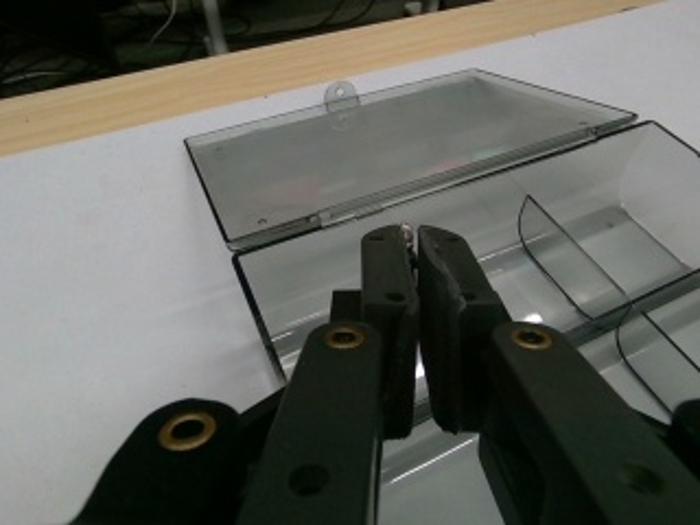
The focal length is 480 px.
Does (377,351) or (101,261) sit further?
(101,261)

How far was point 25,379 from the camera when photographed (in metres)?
0.17

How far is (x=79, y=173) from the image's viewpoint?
24.4cm

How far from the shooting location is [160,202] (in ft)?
0.76

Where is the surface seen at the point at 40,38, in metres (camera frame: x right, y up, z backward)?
(-0.946, 0.688, -1.501)

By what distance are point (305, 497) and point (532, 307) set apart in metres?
0.16

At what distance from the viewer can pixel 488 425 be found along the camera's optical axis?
7.8 centimetres

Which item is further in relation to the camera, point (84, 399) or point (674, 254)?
point (674, 254)

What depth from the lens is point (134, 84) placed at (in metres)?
0.34

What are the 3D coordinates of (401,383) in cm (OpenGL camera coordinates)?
(0.9, -2.1, -8.2)

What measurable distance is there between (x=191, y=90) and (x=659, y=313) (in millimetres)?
303

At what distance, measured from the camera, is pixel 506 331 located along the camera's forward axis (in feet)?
0.24

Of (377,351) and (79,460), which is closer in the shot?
(377,351)

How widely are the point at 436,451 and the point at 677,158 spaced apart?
153 mm

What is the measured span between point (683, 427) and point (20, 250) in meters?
0.24

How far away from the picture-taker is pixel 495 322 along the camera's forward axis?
0.08 meters

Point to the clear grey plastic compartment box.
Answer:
[569, 272]

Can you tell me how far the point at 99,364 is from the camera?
6.96 inches
